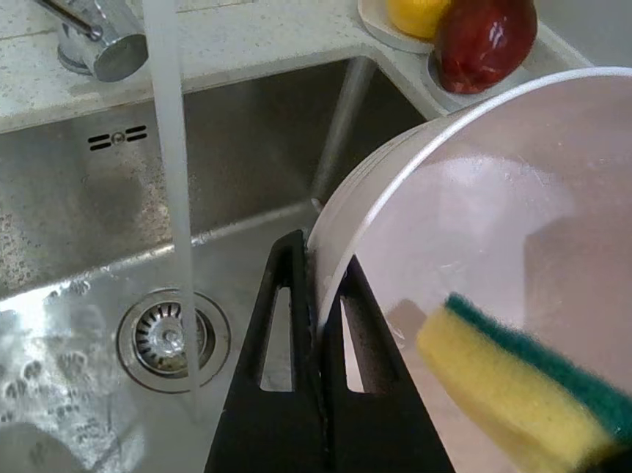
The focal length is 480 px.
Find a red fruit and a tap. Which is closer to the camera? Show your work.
Red fruit: at (484, 37), depth ~ 37.0 cm
Tap: at (103, 45), depth ~ 30.1 cm
Compare the depths: 30.1 < 37.0
Answer: tap
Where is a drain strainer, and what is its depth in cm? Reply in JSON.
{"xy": [152, 356], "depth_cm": 49.2}
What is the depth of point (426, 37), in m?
0.44
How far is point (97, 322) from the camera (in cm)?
50.0
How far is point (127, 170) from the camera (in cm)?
43.4
